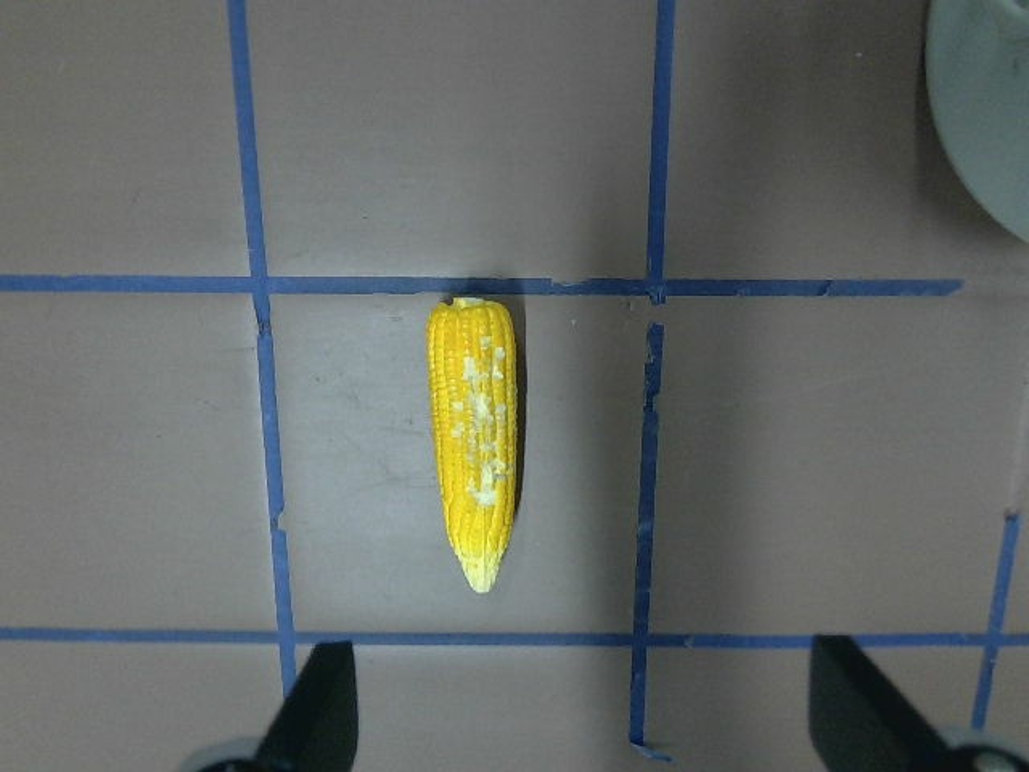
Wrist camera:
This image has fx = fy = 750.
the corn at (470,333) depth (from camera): 407 millimeters
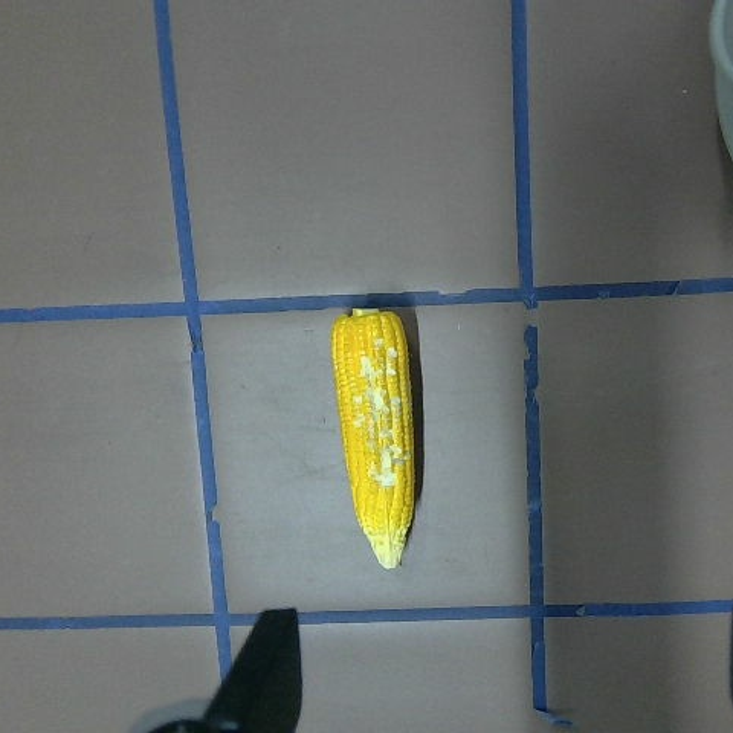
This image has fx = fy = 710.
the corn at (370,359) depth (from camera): 455 millimeters
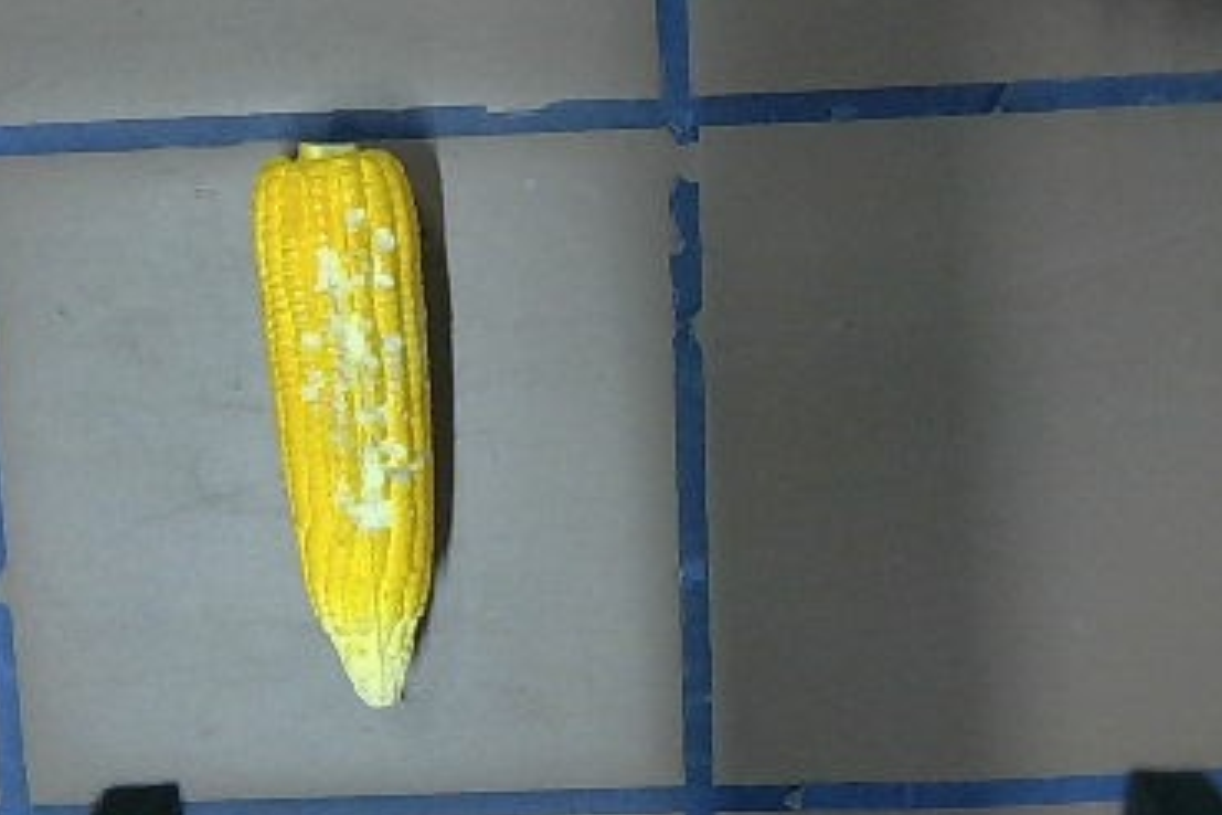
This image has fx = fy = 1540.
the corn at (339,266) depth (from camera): 456 millimeters
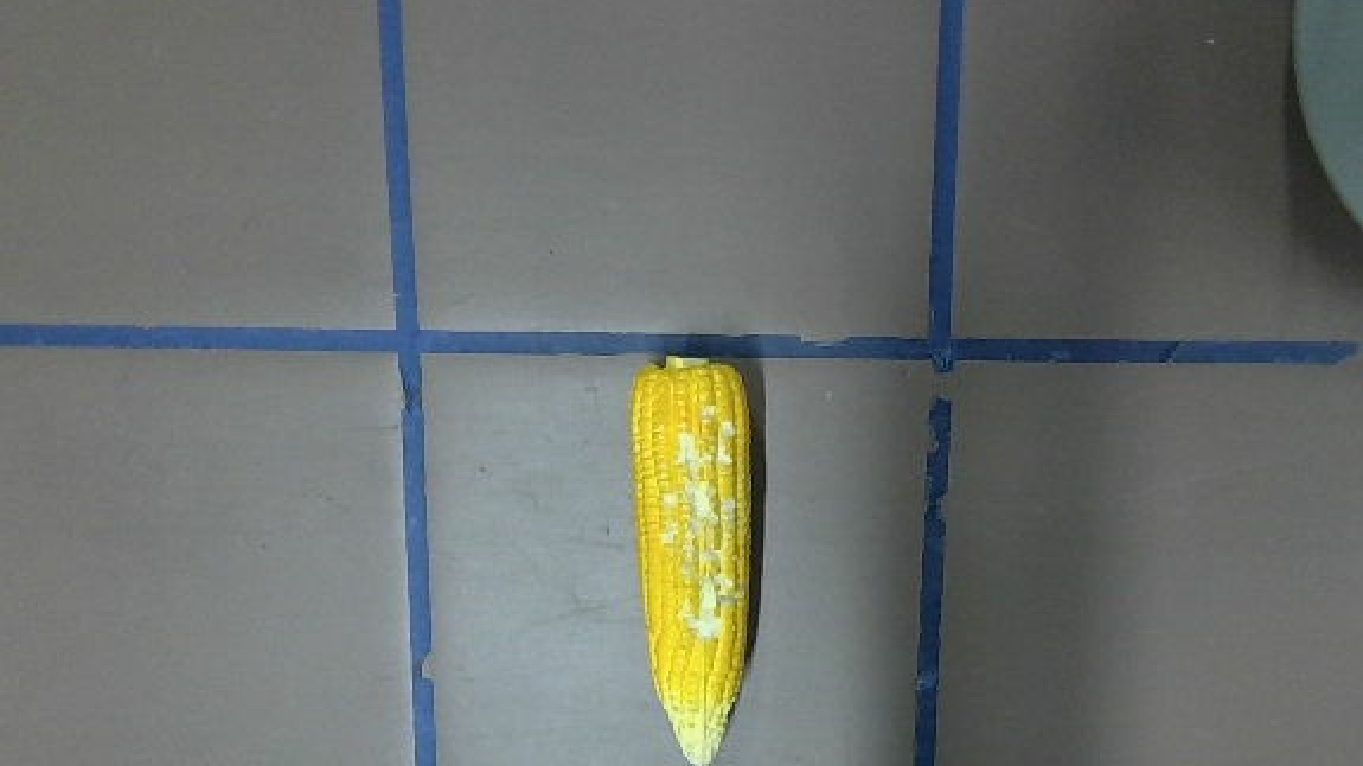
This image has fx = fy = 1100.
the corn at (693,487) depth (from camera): 452 millimeters
